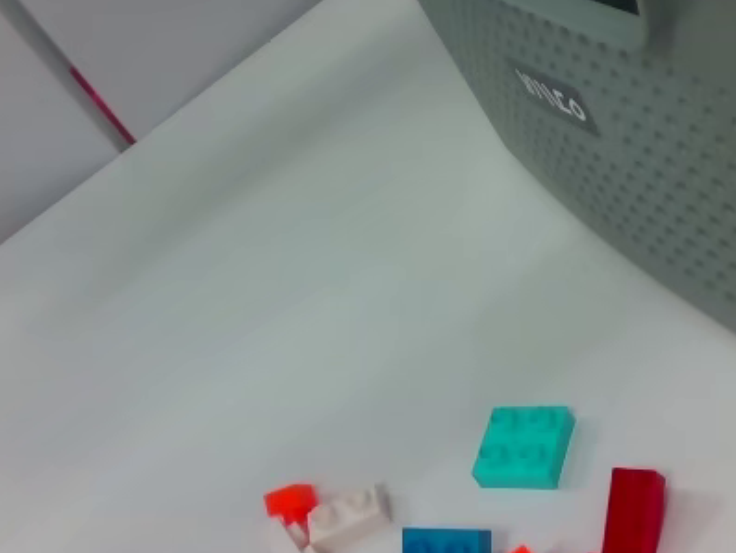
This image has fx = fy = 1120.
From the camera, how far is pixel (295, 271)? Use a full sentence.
The z-distance from the camera to pixel (295, 271) is 0.589m.

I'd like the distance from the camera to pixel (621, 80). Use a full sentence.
Pixel (621, 80) is at a depth of 0.322m.

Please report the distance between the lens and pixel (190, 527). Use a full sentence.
The image puts pixel (190, 527) at a depth of 0.495m.

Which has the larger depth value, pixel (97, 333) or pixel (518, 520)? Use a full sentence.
Between pixel (97, 333) and pixel (518, 520), the one lying at greater depth is pixel (97, 333).

